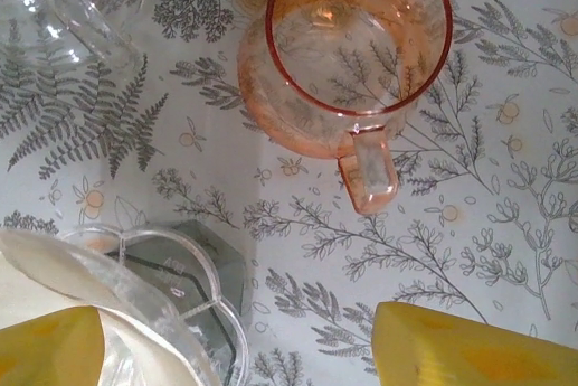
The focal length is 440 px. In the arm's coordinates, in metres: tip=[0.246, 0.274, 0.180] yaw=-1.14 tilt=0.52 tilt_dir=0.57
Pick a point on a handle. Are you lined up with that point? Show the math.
Handle: at (369, 175)
Spot straight below the gripper: (256, 240)
Gap right in the image ≈ 0.050 m
Gap up in the image ≈ 0.035 m
Image right, in the arm's axes = (cos(yaw), sin(yaw)) = (cos(-1.14), sin(-1.14)) = (0.418, -0.909)
Image up, in the arm's axes = (-sin(yaw), cos(yaw)) = (0.909, 0.418)
Move = gap right × image right + gap up × image up = 0.050 × (0.418, -0.909) + 0.035 × (0.909, 0.418) = (0.053, -0.031) m
New position = tip + move = (0.246, 0.274) + (0.053, -0.031) = (0.299, 0.243) m
Distance to move = √(0.053² + (-0.031)²) = 0.061 m
Lined up (within 0.02 m)? 0.061 ≥ 0.02, so no
